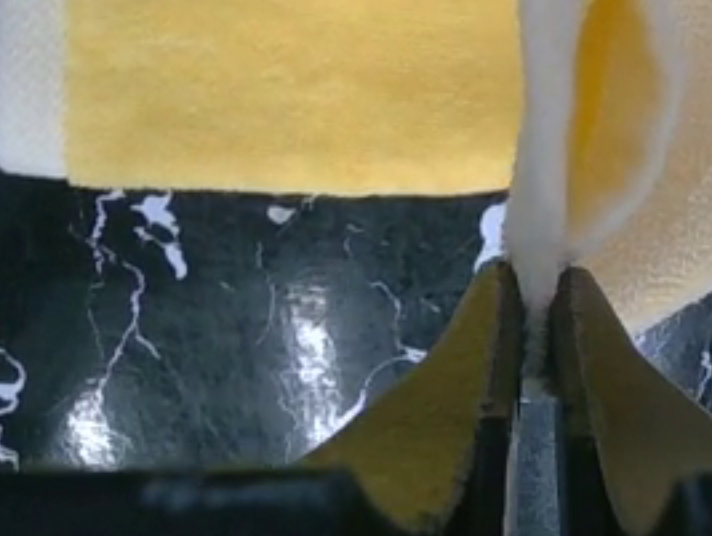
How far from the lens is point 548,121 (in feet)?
0.525

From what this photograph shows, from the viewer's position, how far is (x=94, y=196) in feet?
0.903

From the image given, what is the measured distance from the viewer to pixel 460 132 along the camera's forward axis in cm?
22.5

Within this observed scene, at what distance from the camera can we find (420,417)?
9.4 centimetres

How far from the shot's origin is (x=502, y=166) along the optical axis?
0.747 feet

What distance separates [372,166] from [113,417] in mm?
137

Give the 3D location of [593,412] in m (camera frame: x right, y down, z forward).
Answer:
(0.021, 0.013, 0.092)

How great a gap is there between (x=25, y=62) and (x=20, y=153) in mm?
21

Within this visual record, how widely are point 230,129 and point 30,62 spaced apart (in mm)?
41

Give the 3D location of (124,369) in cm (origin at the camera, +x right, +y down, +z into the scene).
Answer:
(-6.3, 2.7, 31.4)

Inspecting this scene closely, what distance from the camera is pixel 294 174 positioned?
9.32 inches

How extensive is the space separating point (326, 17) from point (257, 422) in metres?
0.144

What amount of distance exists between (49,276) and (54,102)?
8.2 cm

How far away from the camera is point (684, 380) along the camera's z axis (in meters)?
0.287

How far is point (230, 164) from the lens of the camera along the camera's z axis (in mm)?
236

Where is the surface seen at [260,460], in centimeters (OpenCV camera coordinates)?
(-2.7, 5.7, 33.2)

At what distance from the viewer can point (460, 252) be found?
0.269 meters

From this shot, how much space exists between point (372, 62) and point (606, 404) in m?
0.140
